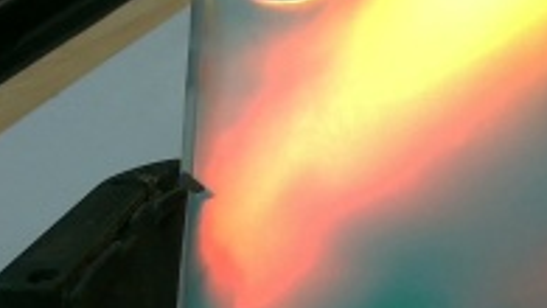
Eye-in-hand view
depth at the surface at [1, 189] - 37.0 centimetres.
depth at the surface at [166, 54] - 42.5 centimetres.
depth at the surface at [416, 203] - 8.1 centimetres.
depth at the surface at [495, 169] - 8.1 centimetres.
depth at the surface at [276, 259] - 8.2 centimetres.
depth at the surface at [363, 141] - 8.4 centimetres.
